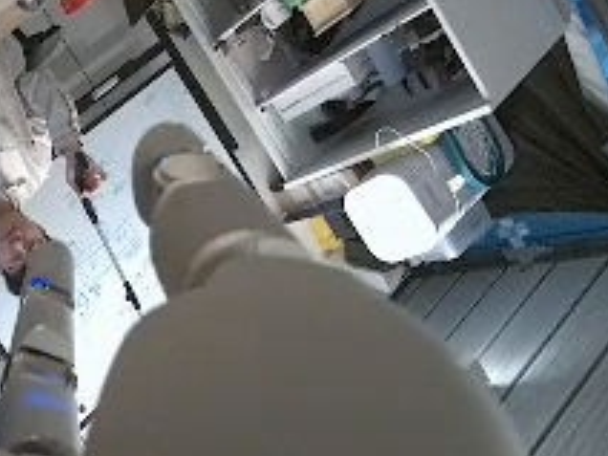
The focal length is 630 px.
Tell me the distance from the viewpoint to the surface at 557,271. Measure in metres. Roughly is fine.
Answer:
2.67 m from the camera.
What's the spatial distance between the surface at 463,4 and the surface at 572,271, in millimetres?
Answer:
1094 mm
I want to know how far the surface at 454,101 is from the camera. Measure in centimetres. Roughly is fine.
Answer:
Its depth is about 216 cm.
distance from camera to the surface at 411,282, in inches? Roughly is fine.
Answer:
Maybe 122 in.
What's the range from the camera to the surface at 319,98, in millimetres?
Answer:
Somewhere near 2367 mm.
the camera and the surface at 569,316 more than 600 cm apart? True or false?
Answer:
False.
